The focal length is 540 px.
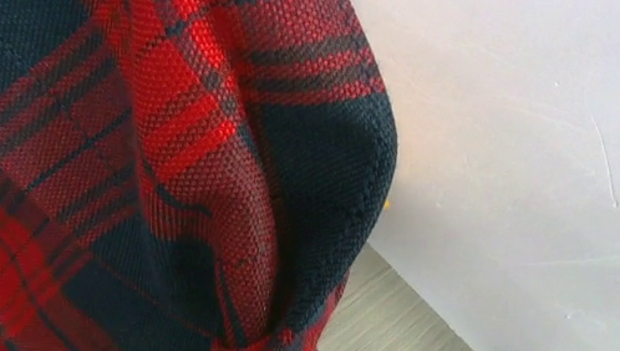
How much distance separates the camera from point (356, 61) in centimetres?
9.2

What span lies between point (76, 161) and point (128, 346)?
5.5cm

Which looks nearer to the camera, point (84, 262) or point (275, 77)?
point (275, 77)

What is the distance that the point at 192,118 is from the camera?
3.65 inches

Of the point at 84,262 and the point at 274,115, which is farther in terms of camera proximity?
the point at 84,262

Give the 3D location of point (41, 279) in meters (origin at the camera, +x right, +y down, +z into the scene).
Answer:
(-0.077, 0.030, 0.149)

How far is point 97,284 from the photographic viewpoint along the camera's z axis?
14.0 cm

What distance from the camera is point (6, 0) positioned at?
10.7cm

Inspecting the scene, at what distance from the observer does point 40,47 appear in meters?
0.110

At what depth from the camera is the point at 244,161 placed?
0.312 feet

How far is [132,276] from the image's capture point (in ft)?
0.434

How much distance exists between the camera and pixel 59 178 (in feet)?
0.397

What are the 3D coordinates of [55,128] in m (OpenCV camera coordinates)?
(-0.057, -0.010, 0.117)

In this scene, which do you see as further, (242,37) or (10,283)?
(10,283)

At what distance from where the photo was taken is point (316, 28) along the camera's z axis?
0.295 ft

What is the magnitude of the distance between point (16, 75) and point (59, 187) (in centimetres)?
2.7

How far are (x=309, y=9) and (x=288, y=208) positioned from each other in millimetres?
35

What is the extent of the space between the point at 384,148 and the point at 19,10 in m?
0.080

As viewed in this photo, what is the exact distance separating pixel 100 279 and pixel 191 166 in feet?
0.205

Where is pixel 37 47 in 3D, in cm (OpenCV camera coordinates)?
(-5.8, -2.7, 11.0)
